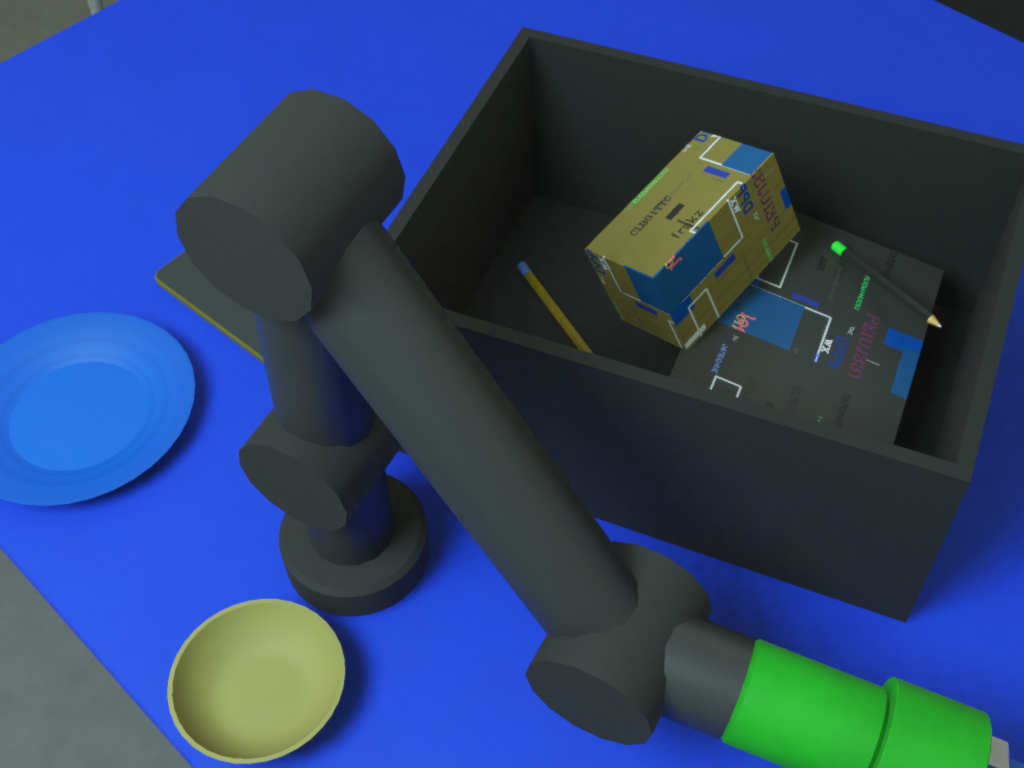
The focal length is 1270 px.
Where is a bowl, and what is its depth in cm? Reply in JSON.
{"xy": [256, 681], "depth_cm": 83.6}
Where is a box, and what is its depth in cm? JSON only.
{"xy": [694, 238], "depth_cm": 84.5}
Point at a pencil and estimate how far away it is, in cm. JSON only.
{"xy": [553, 307], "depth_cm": 102.4}
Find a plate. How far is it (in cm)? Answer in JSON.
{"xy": [88, 405], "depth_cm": 98.3}
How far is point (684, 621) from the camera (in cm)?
70.9
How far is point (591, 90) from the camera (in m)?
1.000
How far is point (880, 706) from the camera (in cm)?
68.5
